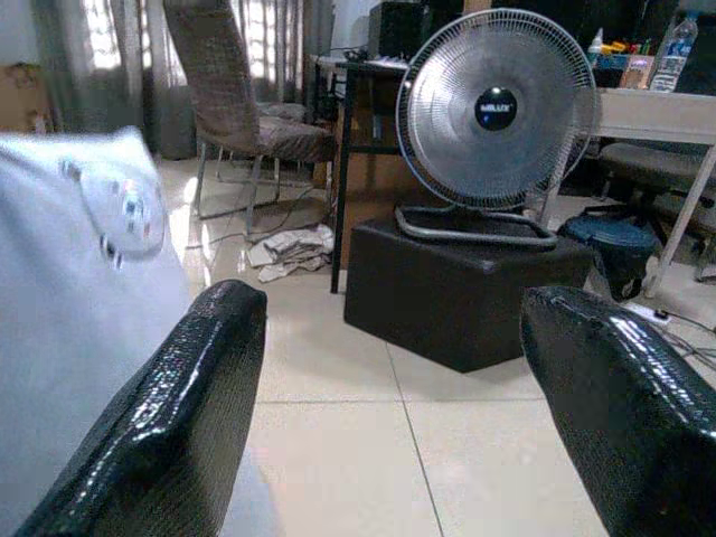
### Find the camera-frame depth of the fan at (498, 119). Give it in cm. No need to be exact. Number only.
100

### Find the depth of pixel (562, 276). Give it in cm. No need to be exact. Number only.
109

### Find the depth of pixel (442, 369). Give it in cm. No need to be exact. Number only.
109

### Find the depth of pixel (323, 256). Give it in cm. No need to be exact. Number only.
150

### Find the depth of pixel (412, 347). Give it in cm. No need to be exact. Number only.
114

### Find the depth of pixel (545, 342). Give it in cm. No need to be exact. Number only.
9

